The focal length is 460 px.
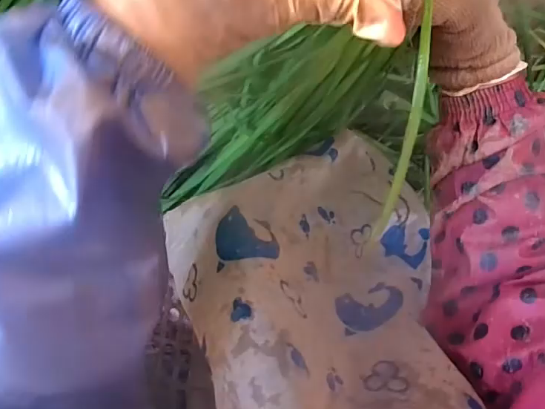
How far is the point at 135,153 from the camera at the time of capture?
0.466 ft

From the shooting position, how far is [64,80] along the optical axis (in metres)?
0.12

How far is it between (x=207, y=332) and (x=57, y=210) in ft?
0.45

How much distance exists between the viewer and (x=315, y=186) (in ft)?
1.16

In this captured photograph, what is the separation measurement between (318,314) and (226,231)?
76 millimetres

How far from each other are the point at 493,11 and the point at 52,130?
23.2cm

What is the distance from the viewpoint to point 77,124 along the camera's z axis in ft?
0.40

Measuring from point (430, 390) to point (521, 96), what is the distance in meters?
0.19

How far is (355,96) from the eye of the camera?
0.962ft

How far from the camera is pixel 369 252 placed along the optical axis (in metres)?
0.36

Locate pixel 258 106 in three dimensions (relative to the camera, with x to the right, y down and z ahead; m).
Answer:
(-0.010, -0.067, 0.307)

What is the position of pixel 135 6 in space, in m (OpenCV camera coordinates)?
(-0.047, -0.064, 0.137)

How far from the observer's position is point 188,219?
1.075ft

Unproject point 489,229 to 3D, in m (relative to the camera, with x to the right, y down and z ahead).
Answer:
(0.140, 0.020, 0.274)

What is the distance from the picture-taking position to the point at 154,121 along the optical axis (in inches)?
5.85

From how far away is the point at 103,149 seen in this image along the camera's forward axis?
0.428 ft
